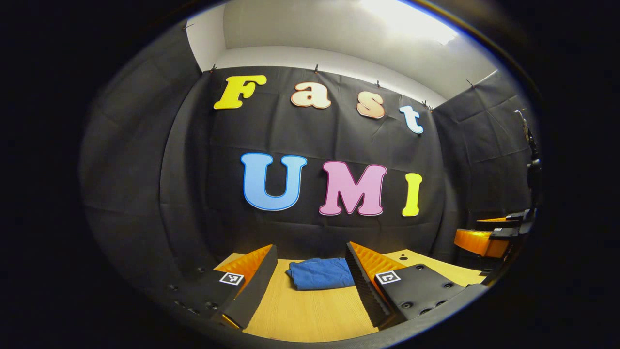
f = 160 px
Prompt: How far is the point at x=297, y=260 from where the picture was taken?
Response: 68.0 centimeters

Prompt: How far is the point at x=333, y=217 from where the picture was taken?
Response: 71.0 centimeters

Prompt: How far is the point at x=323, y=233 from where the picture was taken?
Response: 70.2 centimeters

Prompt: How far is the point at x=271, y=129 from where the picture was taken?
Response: 67.5 centimeters

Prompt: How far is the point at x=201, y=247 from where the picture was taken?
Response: 58.2 centimeters

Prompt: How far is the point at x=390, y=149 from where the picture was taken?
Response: 75.1 centimeters

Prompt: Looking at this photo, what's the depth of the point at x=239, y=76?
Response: 65.3 centimeters

